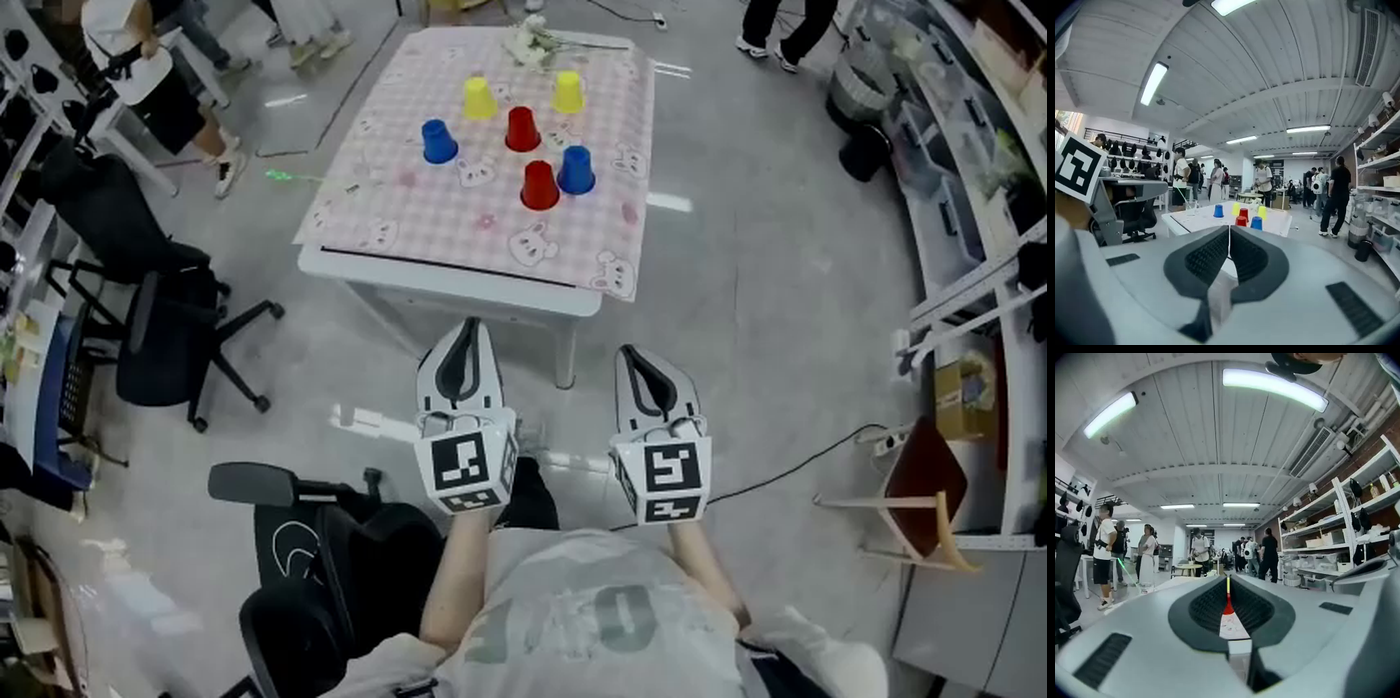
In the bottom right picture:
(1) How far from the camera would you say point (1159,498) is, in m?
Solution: Roughly 3.412 metres.
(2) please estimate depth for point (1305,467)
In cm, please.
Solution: Its depth is about 166.3 centimetres.
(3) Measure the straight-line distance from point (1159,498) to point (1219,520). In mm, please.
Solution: Around 3151 millimetres, point to point.
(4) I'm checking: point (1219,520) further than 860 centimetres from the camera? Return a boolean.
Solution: False
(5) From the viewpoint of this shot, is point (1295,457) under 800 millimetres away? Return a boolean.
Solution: False
